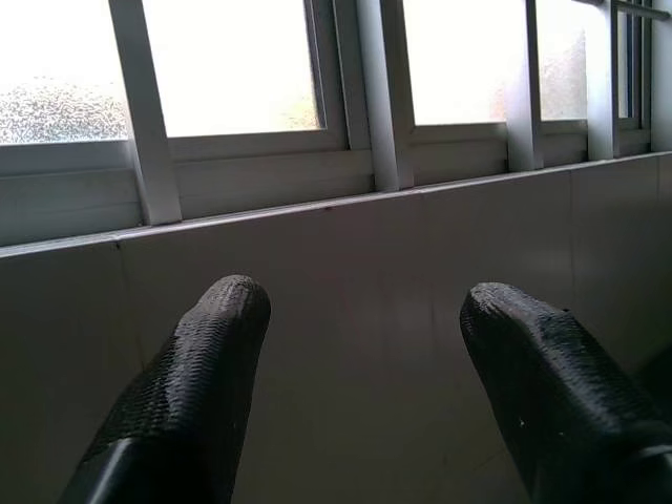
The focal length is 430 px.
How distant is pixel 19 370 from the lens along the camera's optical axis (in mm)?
179

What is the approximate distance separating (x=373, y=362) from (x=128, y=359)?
0.152 m

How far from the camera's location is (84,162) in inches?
9.87

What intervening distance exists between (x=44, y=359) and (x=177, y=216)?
10.6 centimetres

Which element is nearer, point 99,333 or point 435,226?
point 99,333

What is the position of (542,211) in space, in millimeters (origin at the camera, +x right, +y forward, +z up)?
(181, 382, 36)

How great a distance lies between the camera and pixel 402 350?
0.303 metres

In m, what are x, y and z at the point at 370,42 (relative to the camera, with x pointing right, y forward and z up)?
(0.025, 0.352, 0.173)

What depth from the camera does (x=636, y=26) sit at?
2.263 ft

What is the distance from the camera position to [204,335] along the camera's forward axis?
0.071 meters

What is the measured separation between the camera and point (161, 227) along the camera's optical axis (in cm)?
24.2

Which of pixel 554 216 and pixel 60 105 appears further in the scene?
pixel 554 216

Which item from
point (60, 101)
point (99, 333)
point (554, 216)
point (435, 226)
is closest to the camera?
point (99, 333)

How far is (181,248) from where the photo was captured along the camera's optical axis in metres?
0.211

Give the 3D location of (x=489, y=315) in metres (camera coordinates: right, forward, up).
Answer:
(0.031, 0.089, -0.013)

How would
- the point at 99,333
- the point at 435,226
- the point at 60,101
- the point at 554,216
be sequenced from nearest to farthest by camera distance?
the point at 99,333 → the point at 60,101 → the point at 435,226 → the point at 554,216

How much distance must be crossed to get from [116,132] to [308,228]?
13.6 cm

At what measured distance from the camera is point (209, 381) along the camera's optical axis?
0.212 ft

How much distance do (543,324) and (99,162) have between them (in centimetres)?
26.3

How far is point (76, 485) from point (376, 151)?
1.120ft

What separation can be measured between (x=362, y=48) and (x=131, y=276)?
26.9cm

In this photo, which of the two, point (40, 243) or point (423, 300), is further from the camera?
point (423, 300)

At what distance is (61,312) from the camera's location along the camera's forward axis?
18.5 cm
